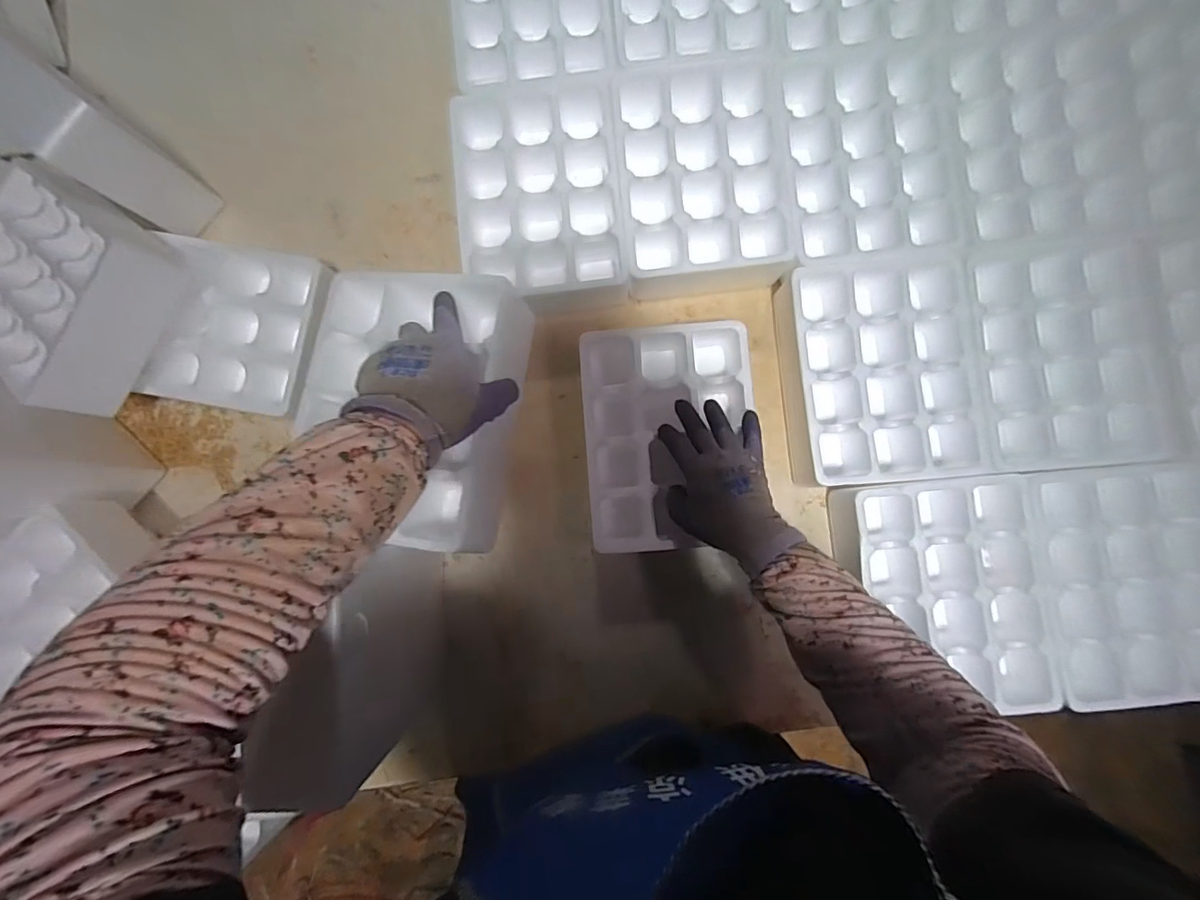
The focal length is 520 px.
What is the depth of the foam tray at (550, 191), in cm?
60.5
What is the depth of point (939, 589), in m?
0.532
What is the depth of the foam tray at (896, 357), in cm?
59.9
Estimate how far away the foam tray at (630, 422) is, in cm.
60.5
